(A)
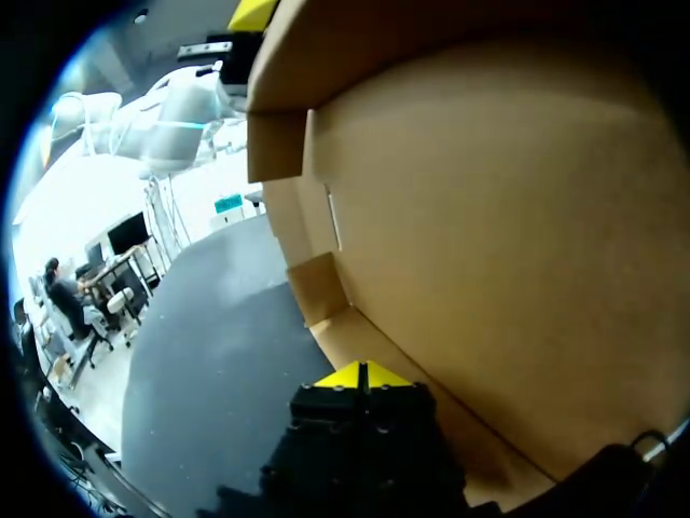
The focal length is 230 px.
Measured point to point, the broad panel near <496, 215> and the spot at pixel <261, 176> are 12.3 cm apart.
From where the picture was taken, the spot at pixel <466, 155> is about 4.7 cm away.
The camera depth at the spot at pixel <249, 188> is 243.0 cm.
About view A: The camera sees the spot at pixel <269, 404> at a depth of 10.4 cm.
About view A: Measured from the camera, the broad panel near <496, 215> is 4.8 cm away.
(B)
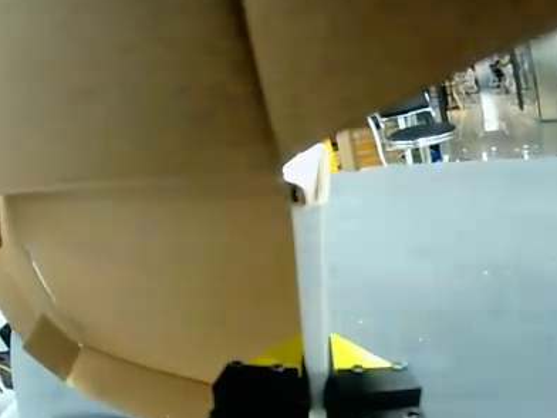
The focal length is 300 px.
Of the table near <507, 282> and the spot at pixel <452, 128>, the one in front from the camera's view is the table near <507, 282>.
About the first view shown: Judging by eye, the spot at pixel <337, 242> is 14.1 cm from the camera.
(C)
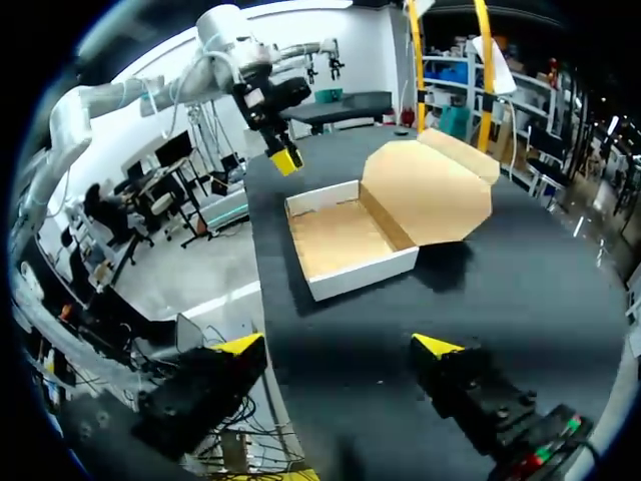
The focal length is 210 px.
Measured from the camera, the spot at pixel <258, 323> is 107.7 cm away.
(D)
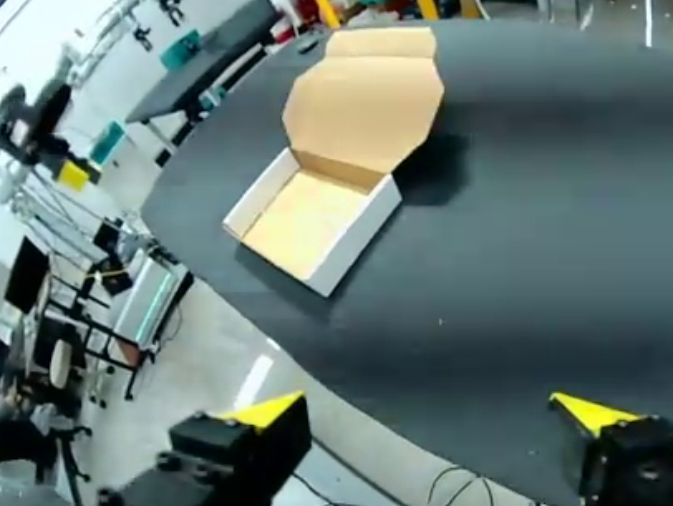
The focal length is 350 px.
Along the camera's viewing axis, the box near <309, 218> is 44.6 cm out.
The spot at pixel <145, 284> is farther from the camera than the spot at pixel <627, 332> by 140.2 cm.
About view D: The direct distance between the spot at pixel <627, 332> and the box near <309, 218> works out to 37.9 cm.
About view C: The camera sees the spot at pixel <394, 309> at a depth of 24.6 cm.
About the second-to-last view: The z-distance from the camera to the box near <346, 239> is 33.3 cm.
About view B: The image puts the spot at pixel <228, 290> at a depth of 11.3 cm.
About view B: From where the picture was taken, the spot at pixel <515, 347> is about 12.9 cm away.
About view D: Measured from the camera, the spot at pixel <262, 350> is 137.2 cm away.
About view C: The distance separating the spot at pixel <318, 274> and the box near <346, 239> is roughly 7.6 cm.
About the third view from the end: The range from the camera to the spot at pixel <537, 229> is 22.0 cm.
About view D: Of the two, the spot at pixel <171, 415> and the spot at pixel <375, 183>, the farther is the spot at pixel <171, 415>.
